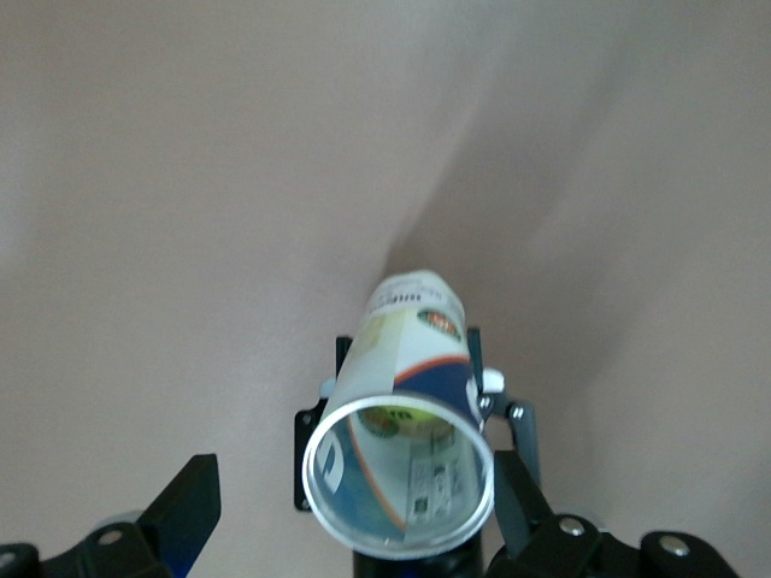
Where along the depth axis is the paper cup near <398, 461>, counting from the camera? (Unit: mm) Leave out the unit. 216
